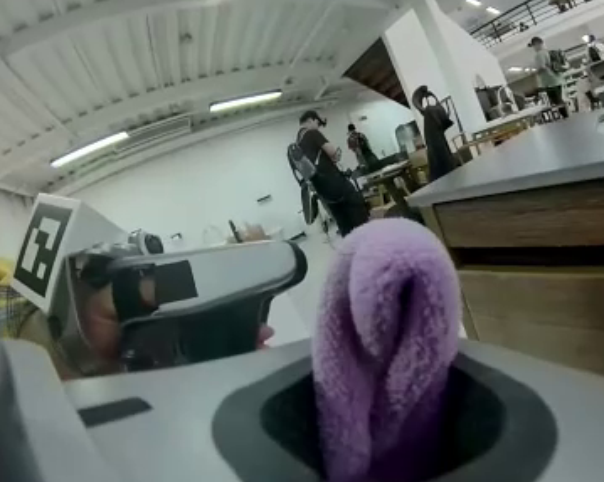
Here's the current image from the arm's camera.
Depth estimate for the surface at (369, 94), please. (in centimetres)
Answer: 463.9
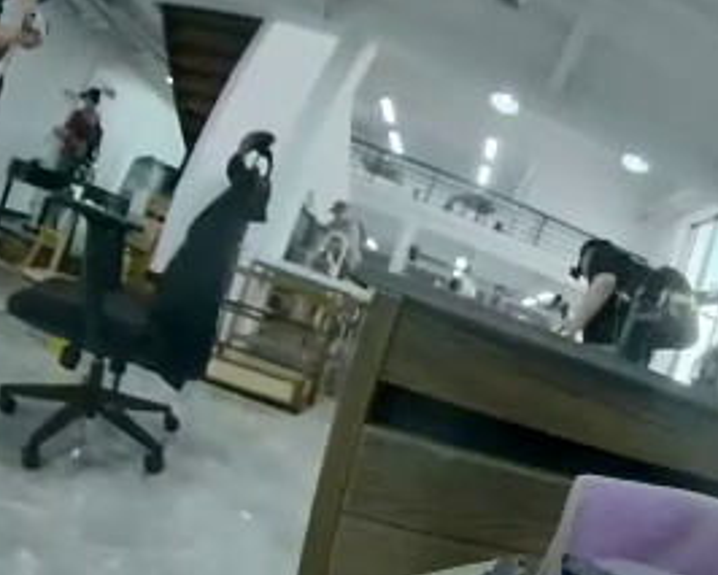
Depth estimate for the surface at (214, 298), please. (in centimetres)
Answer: 132.5
